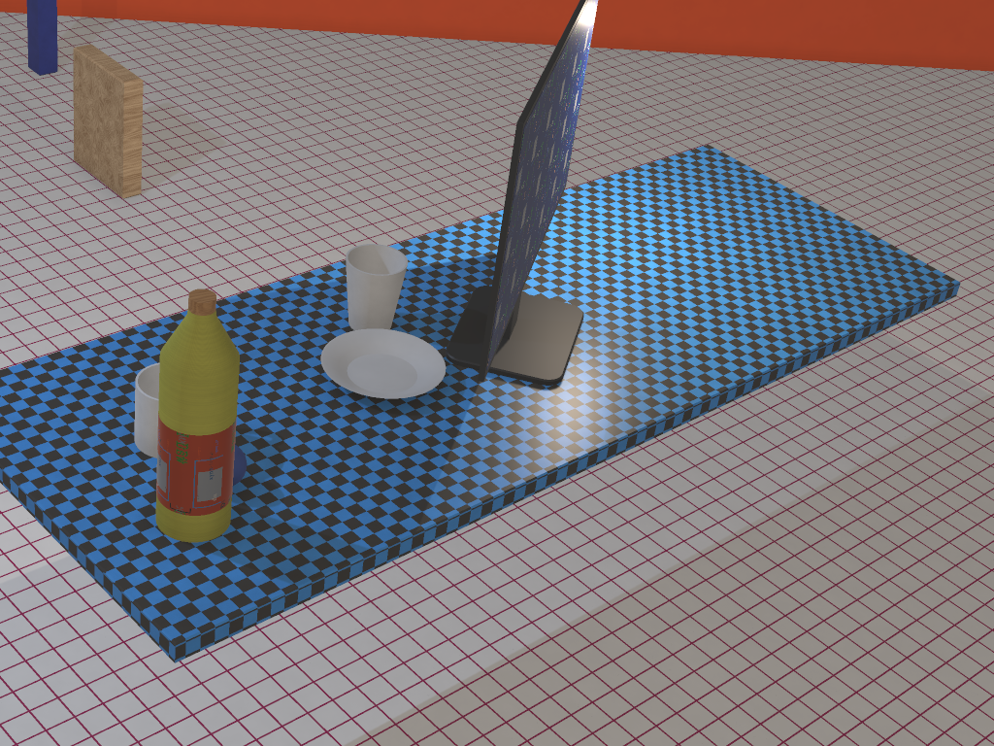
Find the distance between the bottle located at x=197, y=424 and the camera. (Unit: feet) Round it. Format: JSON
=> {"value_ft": 6}
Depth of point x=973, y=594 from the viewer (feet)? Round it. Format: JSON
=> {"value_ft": 10}
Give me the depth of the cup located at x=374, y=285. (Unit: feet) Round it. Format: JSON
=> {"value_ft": 8}
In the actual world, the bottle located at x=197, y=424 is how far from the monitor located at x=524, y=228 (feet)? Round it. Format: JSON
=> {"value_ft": 2}
